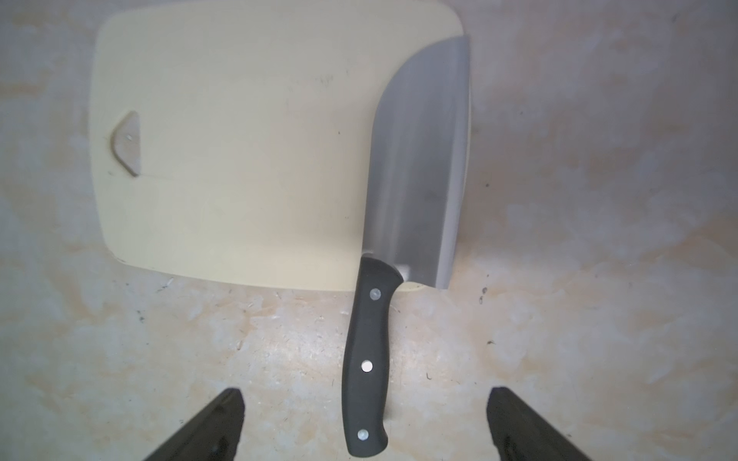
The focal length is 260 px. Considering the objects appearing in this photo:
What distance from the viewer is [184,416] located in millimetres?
218

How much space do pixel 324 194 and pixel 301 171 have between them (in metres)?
0.023

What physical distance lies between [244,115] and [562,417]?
305mm

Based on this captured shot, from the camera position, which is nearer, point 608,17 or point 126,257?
point 608,17

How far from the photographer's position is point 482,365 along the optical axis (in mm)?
188

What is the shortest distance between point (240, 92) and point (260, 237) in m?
0.098

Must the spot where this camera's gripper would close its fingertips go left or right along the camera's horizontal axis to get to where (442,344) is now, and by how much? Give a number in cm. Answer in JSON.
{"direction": "right", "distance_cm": 5.6}

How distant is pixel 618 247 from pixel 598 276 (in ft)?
0.070

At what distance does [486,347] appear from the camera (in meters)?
0.186

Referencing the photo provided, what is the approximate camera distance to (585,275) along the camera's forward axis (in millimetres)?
175

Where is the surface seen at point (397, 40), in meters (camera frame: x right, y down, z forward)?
(0.021, -0.122, 0.171)

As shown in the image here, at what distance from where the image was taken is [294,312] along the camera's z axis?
0.652 feet

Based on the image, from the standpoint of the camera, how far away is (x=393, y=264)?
185mm

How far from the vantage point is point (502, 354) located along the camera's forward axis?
186 millimetres

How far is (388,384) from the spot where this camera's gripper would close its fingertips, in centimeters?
10.2

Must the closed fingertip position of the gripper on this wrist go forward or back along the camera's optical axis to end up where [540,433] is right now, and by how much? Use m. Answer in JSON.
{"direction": "back", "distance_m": 0.027}

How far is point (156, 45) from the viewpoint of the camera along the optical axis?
0.188 meters

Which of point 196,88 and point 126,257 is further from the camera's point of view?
point 126,257

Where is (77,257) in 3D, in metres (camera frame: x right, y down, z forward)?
(-0.239, 0.016, 0.214)

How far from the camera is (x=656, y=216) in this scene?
16.7 cm

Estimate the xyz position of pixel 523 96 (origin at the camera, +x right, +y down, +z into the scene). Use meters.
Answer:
(0.103, -0.085, 0.168)

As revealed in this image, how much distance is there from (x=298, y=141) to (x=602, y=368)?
259 mm

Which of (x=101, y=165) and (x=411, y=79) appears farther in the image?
(x=101, y=165)

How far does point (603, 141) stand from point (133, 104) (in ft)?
1.086

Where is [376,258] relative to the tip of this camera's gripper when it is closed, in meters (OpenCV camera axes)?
(0.007, -0.036, 0.089)
